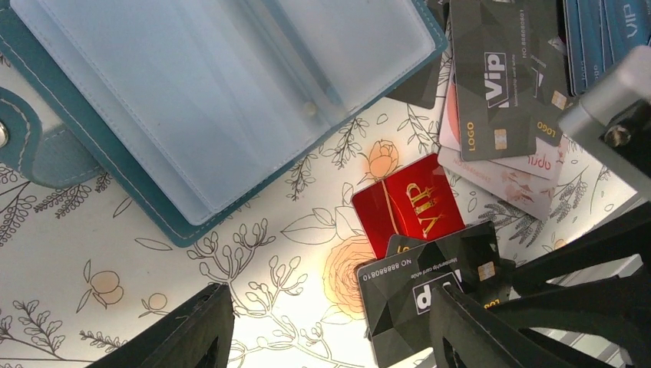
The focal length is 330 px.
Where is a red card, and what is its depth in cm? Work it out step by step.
Pixel: (405, 206)
Edge pixels: (392, 174), (418, 238)
Apparent size = √((418 - 392)² + (238 - 174)²) = 69 px
True size ≈ 3.6 cm
Depth = focal length × true size / apparent size = 330 × 3.6 / 69 = 17.2 cm
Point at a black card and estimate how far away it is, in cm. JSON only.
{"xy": [414, 92], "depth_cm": 16.8}
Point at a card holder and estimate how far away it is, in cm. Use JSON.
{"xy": [220, 82], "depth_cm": 12.6}
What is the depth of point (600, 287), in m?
0.12
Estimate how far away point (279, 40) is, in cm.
13.4
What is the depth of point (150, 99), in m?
0.12
